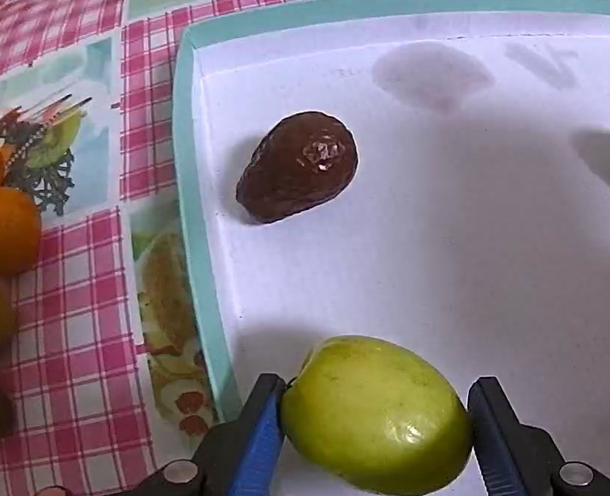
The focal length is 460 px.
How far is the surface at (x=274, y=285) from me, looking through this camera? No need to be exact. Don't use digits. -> one hundred fifty-six millimetres
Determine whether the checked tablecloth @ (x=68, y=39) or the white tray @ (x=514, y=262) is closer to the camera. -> the white tray
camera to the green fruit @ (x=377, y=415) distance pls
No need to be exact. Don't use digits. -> ninety-three millimetres
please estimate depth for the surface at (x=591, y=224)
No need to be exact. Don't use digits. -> one hundred sixty-two millimetres
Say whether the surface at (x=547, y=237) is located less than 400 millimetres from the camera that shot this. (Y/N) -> Y
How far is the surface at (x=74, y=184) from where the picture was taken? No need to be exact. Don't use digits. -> one hundred eighty-five millimetres
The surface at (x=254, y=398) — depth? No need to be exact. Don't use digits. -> one hundred three millimetres
